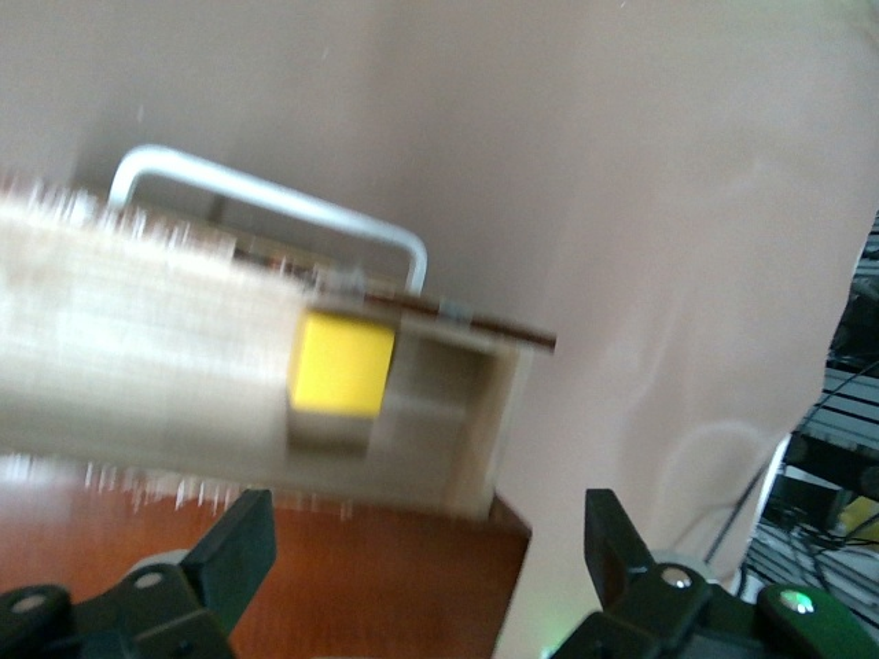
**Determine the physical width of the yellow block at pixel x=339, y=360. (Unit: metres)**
Looks like 0.053 m.

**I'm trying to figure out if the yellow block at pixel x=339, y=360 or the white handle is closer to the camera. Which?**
The yellow block, by the look of it.

